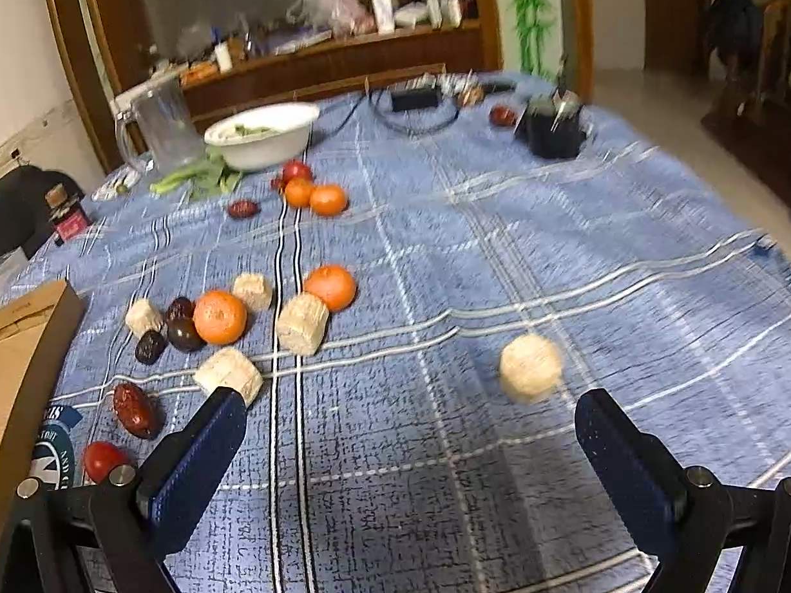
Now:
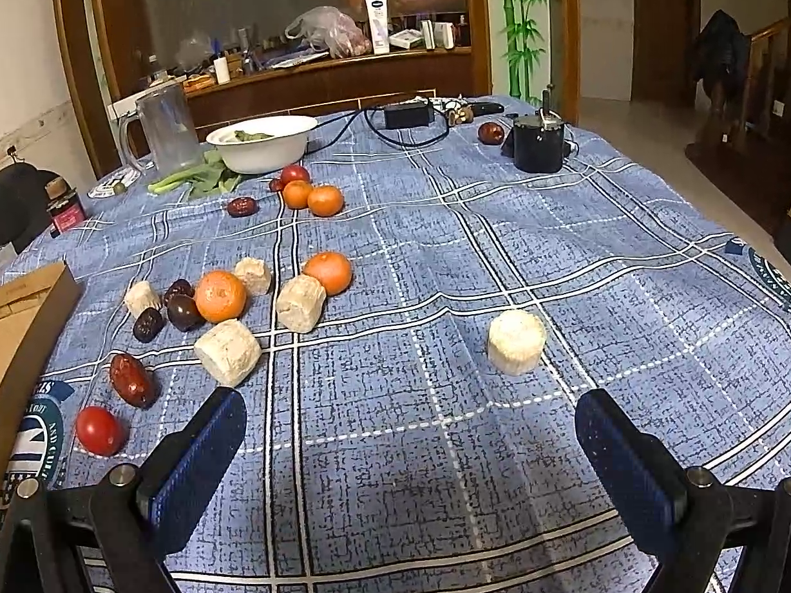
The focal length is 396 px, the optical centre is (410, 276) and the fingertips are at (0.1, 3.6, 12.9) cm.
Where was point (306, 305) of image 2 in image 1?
[306, 329]
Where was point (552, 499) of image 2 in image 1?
[560, 545]
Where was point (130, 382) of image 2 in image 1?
[133, 415]
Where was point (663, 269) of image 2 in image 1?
[687, 277]
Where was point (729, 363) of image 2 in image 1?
[753, 387]
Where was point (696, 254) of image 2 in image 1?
[722, 258]
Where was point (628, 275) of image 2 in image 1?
[652, 285]
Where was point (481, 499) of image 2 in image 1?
[488, 544]
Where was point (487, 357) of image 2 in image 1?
[498, 385]
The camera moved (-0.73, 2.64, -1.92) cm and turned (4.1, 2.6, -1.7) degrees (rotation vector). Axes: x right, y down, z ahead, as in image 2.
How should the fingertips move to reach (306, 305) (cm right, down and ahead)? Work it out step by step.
In image 1: (306, 329)
Lens distortion: small
Without the rotation = (306, 329) rotated by (-4.1, -2.6, 1.7) degrees = (283, 356)
Disparity in y = 356 - 305 = 51 px
Pixels from centre = 356 - 276 = 80 px
Depth = (focal length * move down - pixels from centre * move ahead) / disparity = (396 * 2.64 - 80 * (-1.92)) / 51 = (1045.44 - (-153.6)) / 51 = 1199.04 / 51 = 23.5 cm
Right of the camera: about -6.4 cm
Down from the camera: about 1.8 cm
Offset = (right, down, depth) - fingertips = (-6.4, 1.8, 23.5) - (0.1, 3.6, 12.9) = (-6.5, -1.8, 10.6) cm
Between the fingers? no
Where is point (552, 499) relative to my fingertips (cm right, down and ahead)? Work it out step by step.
In image 1: (560, 545)
Lens distortion: too large to triangulate
Depth by eye: about 14.0 cm
Right of the camera: about 6.0 cm
Down from the camera: about 9.5 cm
Offset = (right, down, depth) - fingertips = (6.0, 9.5, 14.0) - (0.1, 3.6, 12.9) = (5.9, 5.9, 1.1) cm
Between the fingers? no
